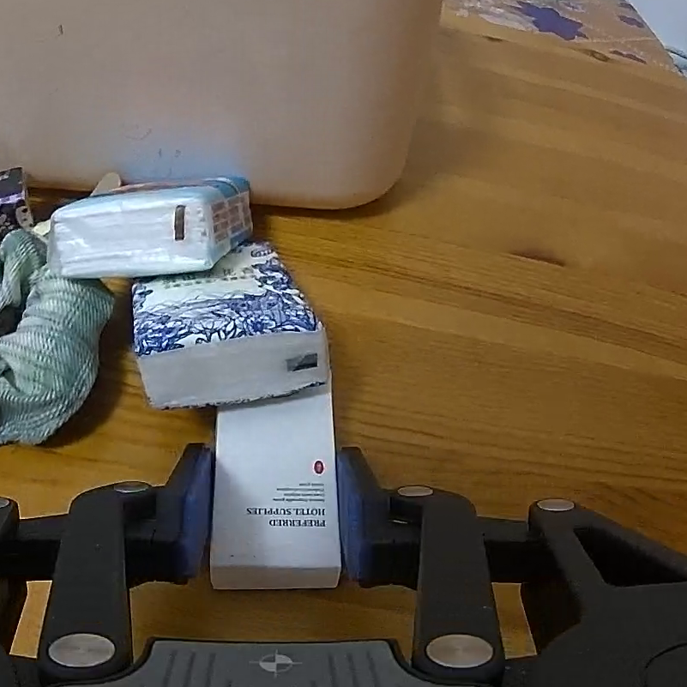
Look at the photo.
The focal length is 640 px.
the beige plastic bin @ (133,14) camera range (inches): 7.0
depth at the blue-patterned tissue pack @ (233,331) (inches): 6.0
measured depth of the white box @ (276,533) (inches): 5.1
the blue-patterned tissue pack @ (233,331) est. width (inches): 1.8
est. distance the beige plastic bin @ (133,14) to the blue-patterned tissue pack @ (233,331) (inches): 4.2
